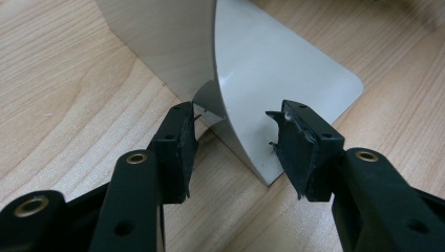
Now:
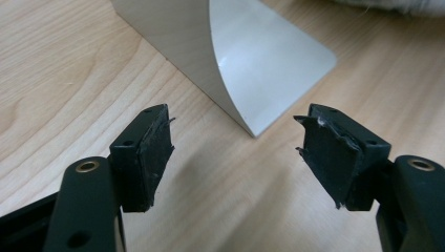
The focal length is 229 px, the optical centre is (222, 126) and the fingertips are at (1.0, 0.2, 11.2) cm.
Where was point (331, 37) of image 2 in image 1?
[354, 57]
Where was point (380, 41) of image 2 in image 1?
[412, 62]
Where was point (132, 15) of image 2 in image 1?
[129, 31]
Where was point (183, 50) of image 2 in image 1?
[185, 74]
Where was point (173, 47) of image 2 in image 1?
[173, 70]
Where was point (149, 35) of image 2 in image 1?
[146, 55]
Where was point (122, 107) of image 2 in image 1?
[109, 144]
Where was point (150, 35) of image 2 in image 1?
[147, 55]
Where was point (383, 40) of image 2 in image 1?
[415, 61]
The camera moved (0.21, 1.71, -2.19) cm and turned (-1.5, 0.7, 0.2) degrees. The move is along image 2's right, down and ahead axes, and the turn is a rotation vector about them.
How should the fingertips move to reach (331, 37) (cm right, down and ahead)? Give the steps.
In image 1: (354, 57)
Lens distortion: small
With the camera's turn undone = (354, 57) rotated by (1.5, -0.7, -0.2) degrees = (351, 50)
Disparity in x = 351 - 331 = 20 px
Pixels from centre = 351 - 222 = 129 px
Depth = (focal length * move right - pixels from centre * move ahead) / disparity = (229 * 0.21 - 129 * (-2.19)) / 20 = (48.09 - (-282.51)) / 20 = 330.6 / 20 = 16.5 cm
Right of the camera = (x - centre x) * depth / focal length = (331 - 222) * 16.5 / 229 = 7.9 cm
Down from the camera = (y - centre y) * depth / focal length = (37 - 126) * 16.5 / 229 = -6.4 cm
Offset = (right, down, depth) - fingertips = (7.9, -6.4, 16.5) - (1.0, 0.2, 11.2) = (6.9, -6.6, 5.3) cm
Between the fingers? no
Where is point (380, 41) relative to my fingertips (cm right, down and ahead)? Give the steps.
In image 1: (412, 62)
Lens distortion: small
With the camera's turn undone = (412, 62) rotated by (1.5, -0.7, -0.2) degrees = (409, 56)
Disparity in x = 409 - 380 = 29 px
Pixels from centre = 409 - 222 = 187 px
Depth = (focal length * move right - pixels from centre * move ahead) / disparity = (229 * 0.21 - 187 * (-2.19)) / 29 = (48.09 - (-409.53)) / 29 = 457.62 / 29 = 15.8 cm
Right of the camera: about 11.1 cm
Down from the camera: about -5.9 cm
Offset = (right, down, depth) - fingertips = (11.1, -5.9, 15.8) - (1.0, 0.2, 11.2) = (10.1, -6.1, 4.6) cm
Between the fingers? no
